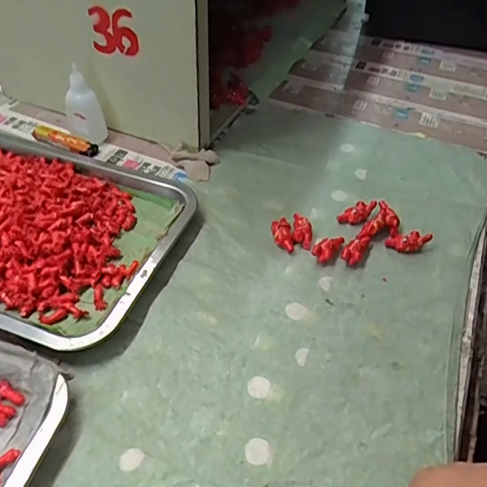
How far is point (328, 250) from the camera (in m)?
0.44
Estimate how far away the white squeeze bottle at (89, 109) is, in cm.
53.2
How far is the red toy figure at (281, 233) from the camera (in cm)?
45.6
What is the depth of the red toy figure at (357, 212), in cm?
48.0
